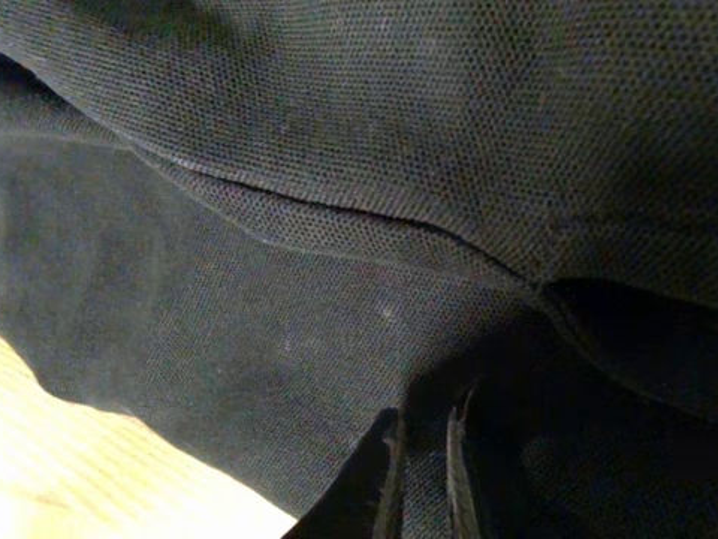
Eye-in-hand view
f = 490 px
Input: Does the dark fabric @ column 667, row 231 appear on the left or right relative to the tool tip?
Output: right
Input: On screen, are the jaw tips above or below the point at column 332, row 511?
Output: above
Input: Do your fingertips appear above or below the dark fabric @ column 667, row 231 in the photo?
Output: below
